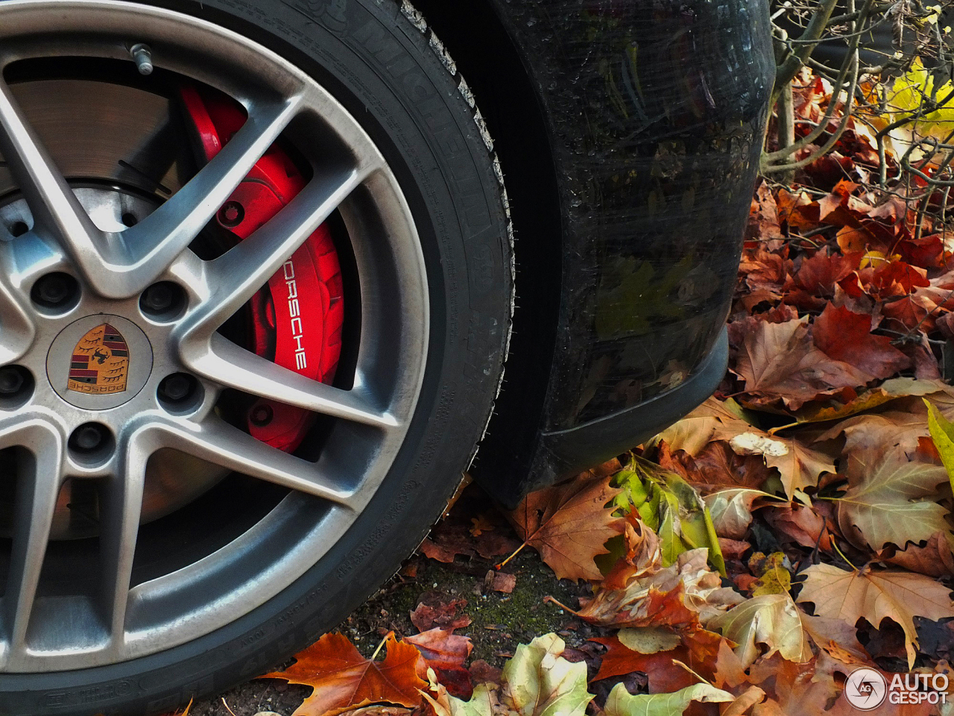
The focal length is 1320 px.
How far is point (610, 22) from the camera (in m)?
0.94
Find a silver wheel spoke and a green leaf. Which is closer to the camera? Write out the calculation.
Silver wheel spoke: pixel (122, 529), depth ≈ 93.2 cm
Green leaf: pixel (668, 511), depth ≈ 119.3 cm
Comparison: 93.2 < 119.3
Closer: silver wheel spoke
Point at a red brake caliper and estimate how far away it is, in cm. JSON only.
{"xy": [295, 286], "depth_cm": 98.9}
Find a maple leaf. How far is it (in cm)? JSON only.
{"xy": [662, 596], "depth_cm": 106.5}
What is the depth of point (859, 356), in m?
1.42
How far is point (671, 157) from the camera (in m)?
0.99
